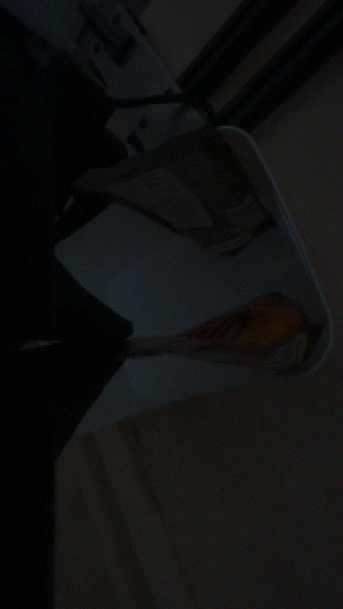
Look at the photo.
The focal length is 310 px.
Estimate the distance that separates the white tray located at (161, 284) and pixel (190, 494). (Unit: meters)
0.174
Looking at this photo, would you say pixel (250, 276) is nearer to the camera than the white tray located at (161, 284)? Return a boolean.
true
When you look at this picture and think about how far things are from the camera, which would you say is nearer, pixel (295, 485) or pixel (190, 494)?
pixel (295, 485)
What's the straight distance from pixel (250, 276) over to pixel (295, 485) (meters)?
0.147
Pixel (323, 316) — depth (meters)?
0.199
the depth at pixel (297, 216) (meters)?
0.212
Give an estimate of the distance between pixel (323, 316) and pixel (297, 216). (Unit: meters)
0.071
